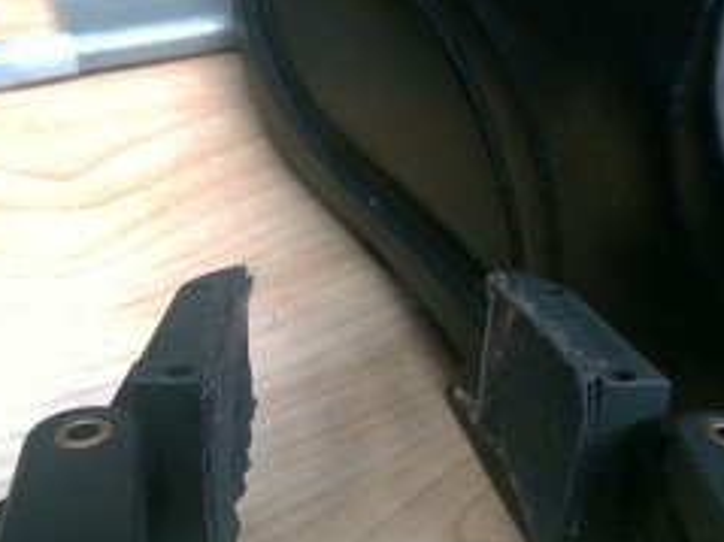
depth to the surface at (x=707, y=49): 9.6 cm
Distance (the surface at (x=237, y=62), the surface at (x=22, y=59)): 6.1 cm
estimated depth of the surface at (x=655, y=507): 7.4 cm
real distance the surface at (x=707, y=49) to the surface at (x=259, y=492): 11.1 cm
